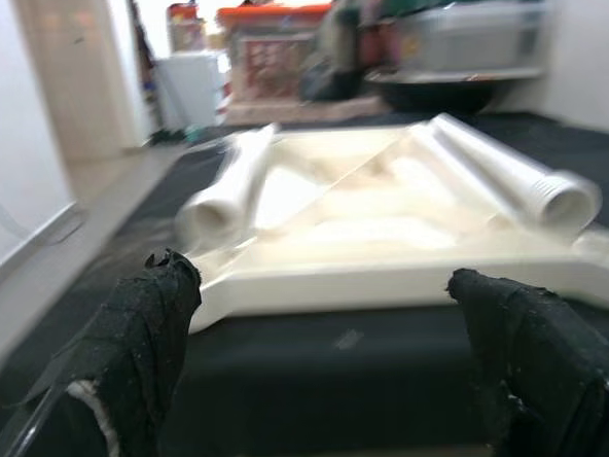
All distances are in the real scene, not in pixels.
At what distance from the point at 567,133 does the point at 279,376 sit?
79.7 centimetres

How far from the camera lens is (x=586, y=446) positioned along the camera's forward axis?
0.202 feet

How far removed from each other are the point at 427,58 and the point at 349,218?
26.21 inches

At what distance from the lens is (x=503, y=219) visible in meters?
0.40

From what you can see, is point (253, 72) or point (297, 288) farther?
point (253, 72)

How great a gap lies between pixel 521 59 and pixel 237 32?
30.70 inches

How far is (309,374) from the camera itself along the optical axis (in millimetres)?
272

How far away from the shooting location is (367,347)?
0.933ft

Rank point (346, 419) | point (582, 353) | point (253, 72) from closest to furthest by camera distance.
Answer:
point (582, 353)
point (346, 419)
point (253, 72)

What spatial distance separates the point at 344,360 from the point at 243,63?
1.18 metres

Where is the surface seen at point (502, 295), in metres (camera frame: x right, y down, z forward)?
(0.039, 0.013, 0.083)

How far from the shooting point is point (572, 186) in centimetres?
35.6

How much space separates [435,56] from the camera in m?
0.95

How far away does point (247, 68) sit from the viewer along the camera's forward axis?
128.5cm

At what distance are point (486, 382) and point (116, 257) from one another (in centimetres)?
40.1

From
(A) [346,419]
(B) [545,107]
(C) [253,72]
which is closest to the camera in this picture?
(A) [346,419]

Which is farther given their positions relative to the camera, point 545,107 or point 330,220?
point 545,107

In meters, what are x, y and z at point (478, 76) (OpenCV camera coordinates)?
(0.392, -0.341, 0.943)

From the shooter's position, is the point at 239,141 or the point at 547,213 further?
the point at 239,141

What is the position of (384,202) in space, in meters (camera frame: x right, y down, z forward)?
(0.090, -0.029, 0.475)

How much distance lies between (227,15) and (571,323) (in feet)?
4.46

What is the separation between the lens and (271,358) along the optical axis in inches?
11.01

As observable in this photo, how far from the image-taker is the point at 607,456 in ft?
0.20
